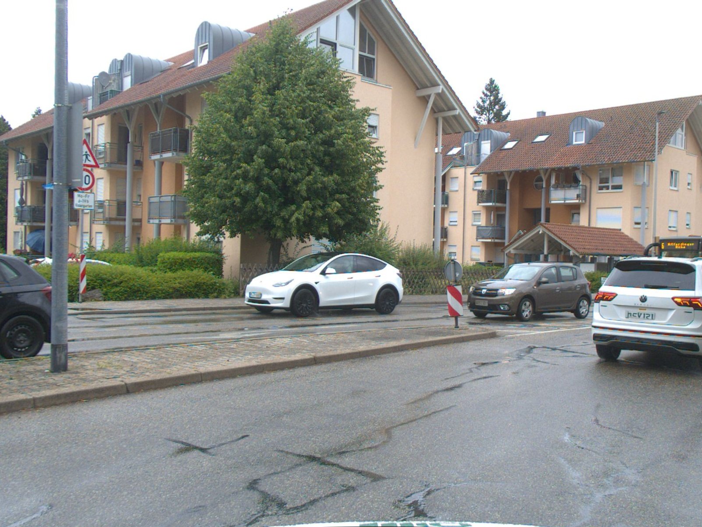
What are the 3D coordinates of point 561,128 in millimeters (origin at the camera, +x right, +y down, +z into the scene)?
(17074, -10472, 56894)

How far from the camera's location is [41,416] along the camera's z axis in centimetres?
635

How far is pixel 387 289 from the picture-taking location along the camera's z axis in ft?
64.7

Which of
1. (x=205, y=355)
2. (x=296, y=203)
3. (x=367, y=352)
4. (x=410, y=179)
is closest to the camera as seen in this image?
(x=205, y=355)

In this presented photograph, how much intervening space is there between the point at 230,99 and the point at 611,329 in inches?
679

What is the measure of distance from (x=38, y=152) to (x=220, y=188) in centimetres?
2936

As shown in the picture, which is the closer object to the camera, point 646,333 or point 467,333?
point 646,333

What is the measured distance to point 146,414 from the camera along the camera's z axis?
21.3ft

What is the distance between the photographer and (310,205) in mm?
22786

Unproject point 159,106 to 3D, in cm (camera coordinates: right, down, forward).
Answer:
(-915, -712, 3410)

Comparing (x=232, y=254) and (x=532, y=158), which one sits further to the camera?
(x=532, y=158)

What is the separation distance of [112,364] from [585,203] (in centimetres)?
4658

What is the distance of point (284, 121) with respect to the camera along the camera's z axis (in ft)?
76.7

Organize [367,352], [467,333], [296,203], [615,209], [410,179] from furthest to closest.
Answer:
[615,209] > [410,179] > [296,203] > [467,333] > [367,352]

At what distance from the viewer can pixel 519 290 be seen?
18.4 meters

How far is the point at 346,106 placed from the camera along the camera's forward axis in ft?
85.8

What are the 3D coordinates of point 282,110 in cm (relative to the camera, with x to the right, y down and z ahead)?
(-223, -479, 2328)

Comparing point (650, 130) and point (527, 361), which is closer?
point (527, 361)

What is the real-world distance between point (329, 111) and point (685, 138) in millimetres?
39215

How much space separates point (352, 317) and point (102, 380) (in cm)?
1110

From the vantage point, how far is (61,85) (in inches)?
316

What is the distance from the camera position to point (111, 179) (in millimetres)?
37727

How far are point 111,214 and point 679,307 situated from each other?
32964 millimetres
